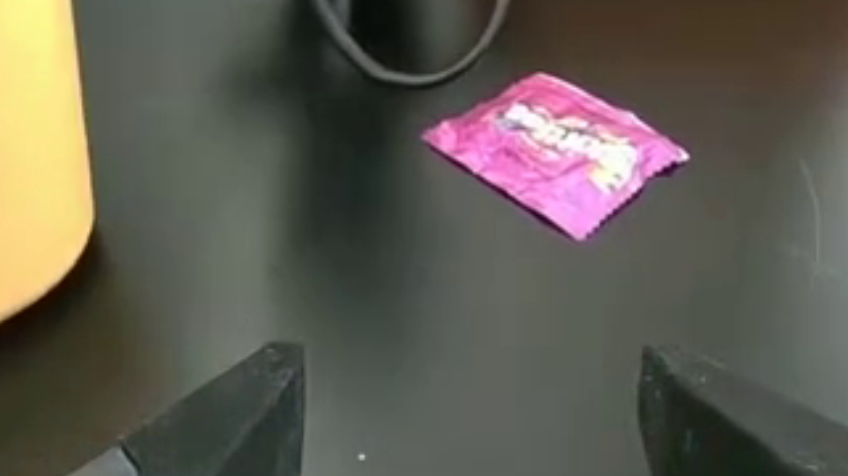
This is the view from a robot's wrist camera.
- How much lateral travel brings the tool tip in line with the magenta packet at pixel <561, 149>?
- 55 mm to the right.
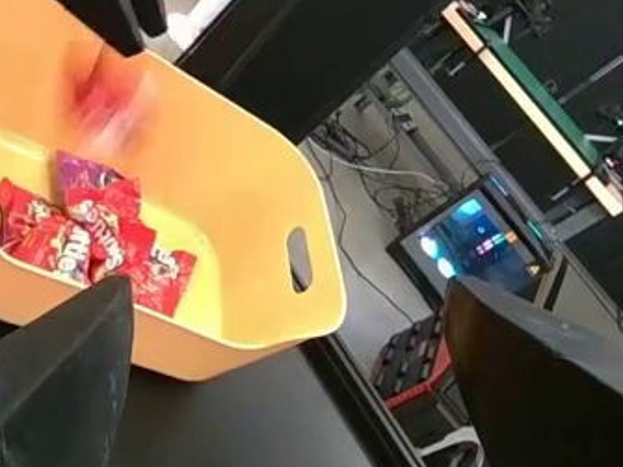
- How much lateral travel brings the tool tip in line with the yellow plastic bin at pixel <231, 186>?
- 11 mm to the left.
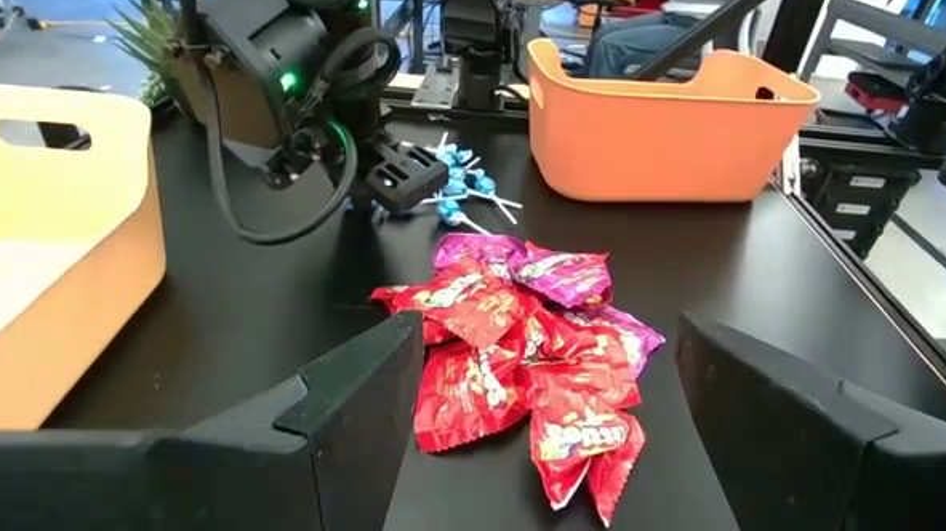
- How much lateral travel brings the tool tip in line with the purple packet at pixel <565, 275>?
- 32 mm to the right.
